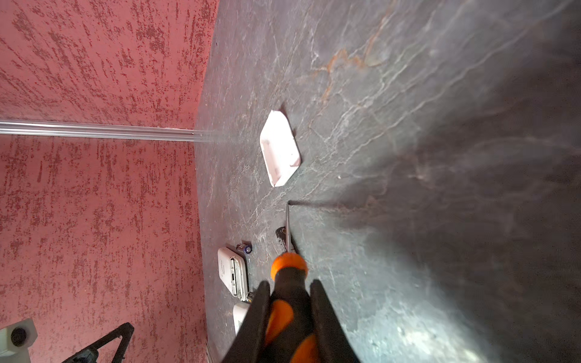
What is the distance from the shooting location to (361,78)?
10.9cm

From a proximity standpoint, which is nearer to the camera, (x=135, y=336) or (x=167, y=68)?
(x=167, y=68)

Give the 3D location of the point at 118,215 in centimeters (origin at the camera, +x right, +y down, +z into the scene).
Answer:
(-57.5, 12.5, 69.4)

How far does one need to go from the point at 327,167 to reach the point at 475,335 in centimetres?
9.5

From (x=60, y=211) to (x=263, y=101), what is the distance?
0.81 m

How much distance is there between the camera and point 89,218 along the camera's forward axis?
2.159 ft

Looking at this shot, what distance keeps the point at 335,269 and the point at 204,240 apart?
0.62 meters

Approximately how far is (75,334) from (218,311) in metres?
0.45

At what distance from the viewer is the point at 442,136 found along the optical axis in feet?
0.26

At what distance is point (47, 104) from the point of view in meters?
0.57

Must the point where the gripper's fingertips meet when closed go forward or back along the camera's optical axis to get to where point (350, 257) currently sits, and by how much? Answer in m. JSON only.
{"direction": "forward", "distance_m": 0.027}

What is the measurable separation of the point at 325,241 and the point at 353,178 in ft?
0.16

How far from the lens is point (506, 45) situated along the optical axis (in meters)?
0.06

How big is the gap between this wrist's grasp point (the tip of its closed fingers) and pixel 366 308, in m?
0.05

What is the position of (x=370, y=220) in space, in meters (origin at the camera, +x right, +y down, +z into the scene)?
(0.044, 0.022, 0.108)

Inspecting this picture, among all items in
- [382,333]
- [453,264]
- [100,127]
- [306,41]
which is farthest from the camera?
[100,127]

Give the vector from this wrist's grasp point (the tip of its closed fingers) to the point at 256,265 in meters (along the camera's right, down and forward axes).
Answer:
(-0.038, 0.056, 0.166)

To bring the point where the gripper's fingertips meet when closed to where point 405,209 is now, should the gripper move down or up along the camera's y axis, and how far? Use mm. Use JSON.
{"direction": "up", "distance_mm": 36}

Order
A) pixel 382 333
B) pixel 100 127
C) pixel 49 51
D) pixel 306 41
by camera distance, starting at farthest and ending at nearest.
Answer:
pixel 100 127
pixel 49 51
pixel 306 41
pixel 382 333

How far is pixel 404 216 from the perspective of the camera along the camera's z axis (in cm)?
9.2

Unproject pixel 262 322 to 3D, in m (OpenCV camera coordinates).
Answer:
(-0.008, 0.042, 0.063)

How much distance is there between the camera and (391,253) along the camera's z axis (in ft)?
0.32

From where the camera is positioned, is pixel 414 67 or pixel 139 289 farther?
pixel 139 289

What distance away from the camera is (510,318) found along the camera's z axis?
6.4cm

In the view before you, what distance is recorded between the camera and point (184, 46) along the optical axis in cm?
47.7

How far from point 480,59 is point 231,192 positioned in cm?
33.2

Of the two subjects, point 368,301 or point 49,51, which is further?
point 49,51
